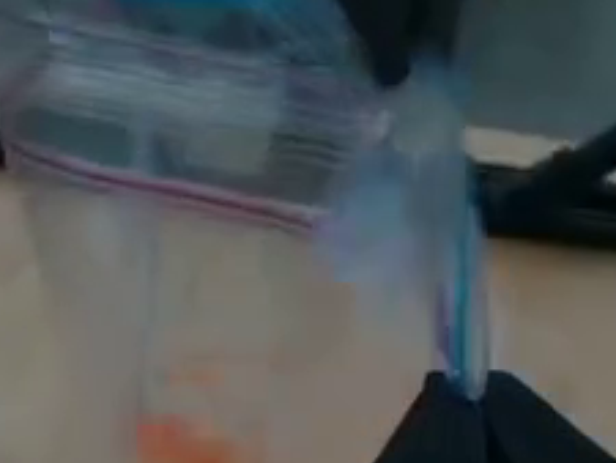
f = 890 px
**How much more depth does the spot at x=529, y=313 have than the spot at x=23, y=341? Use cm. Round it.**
About 7 centimetres.

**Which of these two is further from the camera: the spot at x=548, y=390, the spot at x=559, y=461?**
The spot at x=548, y=390.

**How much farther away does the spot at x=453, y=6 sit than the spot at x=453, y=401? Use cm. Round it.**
About 6 centimetres.

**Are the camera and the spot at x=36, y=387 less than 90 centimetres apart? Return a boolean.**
True

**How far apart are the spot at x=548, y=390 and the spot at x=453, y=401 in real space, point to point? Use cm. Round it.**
About 38 centimetres.

